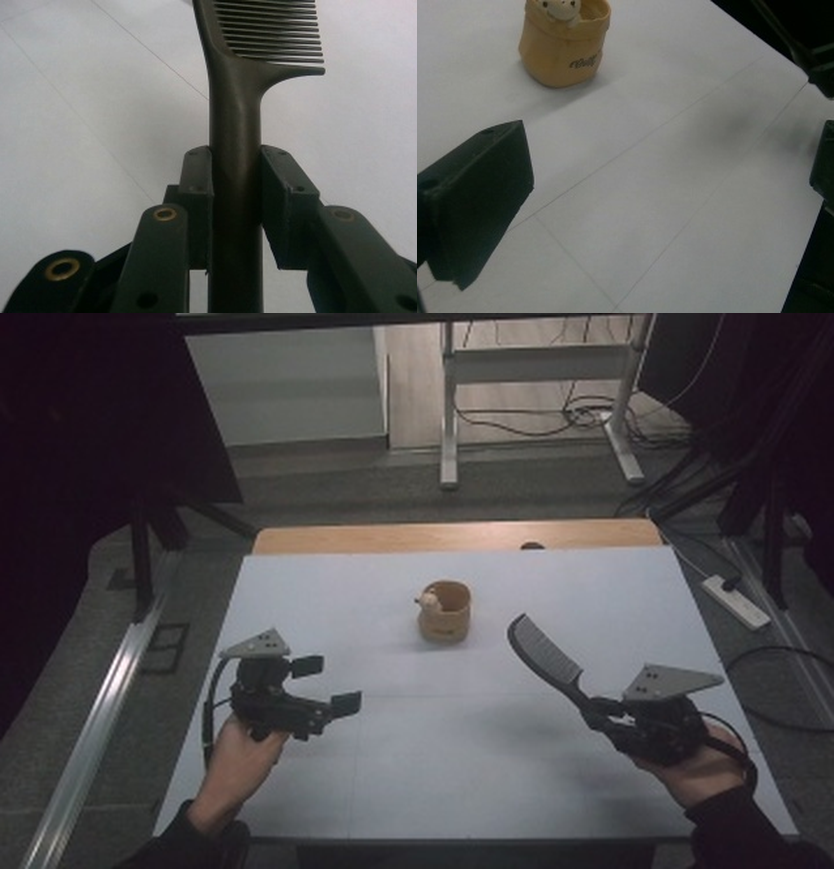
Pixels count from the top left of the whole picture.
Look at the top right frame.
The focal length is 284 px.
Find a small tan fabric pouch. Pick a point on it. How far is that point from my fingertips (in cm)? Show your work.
Where the fingertips would meet: at (666, 144), depth ≈ 10.8 cm
Small tan fabric pouch: at (567, 43), depth ≈ 26.1 cm
Forward = object depth - fingertip depth = 26.1 - 10.8 = 15.3 cm
Right of the fingertips ≈ -8.5 cm
Down from the fingertips ≈ -10.0 cm
Straight-line distance = sqrt(forward^2 + right^2 + down^2) = sqrt(15.3^2 + (-8.5)^2 + (-10.0)^2) = 20.2 cm
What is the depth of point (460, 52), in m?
0.283
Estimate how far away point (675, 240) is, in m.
0.248
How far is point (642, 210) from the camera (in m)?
0.253
